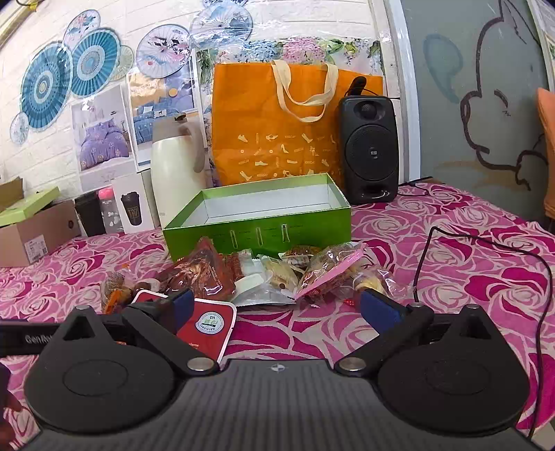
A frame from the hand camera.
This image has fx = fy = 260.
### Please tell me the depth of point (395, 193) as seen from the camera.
52.8 cm

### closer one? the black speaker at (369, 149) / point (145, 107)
The black speaker at (369, 149)

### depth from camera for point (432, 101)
58.5 cm

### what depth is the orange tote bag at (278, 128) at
55.8 cm

